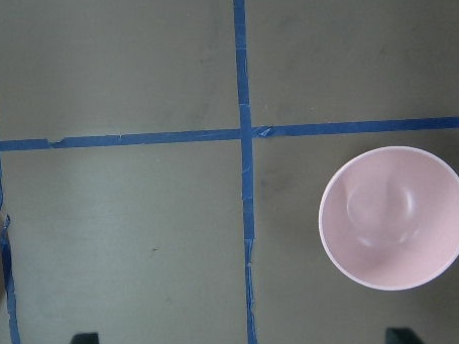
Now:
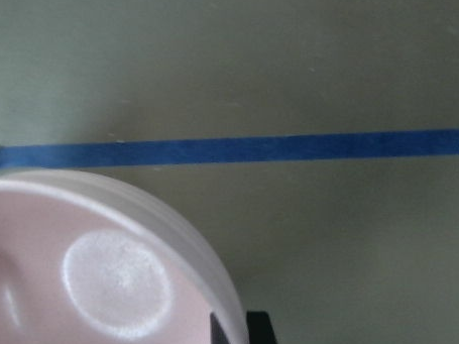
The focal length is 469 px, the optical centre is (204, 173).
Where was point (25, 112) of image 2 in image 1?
[288, 110]
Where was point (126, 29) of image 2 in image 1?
[337, 75]
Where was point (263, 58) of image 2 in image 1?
[394, 86]
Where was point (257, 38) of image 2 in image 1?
[392, 79]
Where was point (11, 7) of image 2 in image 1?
[289, 66]
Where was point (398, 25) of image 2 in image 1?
[448, 74]
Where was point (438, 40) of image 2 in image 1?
out of view
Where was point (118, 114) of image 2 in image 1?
[330, 110]
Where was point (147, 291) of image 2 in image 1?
[341, 190]
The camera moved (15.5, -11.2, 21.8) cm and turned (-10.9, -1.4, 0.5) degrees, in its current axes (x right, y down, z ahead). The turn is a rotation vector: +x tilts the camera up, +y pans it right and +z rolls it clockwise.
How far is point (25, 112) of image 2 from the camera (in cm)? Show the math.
Match in image 1: (288, 110)
Lens distortion: small
With the camera's turn undone = (288, 110) rotated by (10.9, 1.4, -0.5) degrees = (303, 14)
Disparity in x = 303 − 25 = 278 px
Pixels from centre = 303 − 204 = 99 px
Depth = (focal length × move right − pixels from centre × move ahead) ÷ disparity = (469 × 15.5 − 99 × 21.8) ÷ 278 = (7269.5 − 2158.2) ÷ 278 = 5111.3 ÷ 278 = 18.4 cm
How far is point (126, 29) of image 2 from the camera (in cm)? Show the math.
Match in image 1: (337, 75)
Lens distortion: small
With the camera's turn undone = (337, 75) rotated by (10.9, 1.4, -0.5) degrees = (357, -26)
Disparity in x = 357 − 126 = 231 px
Pixels from centre = 357 − 204 = 153 px
Depth = (focal length × move right − pixels from centre × move ahead) ÷ disparity = (469 × 15.5 − 153 × 21.8) ÷ 231 = (7269.5 − 3335.4) ÷ 231 = 3934.1 ÷ 231 = 17.0 cm
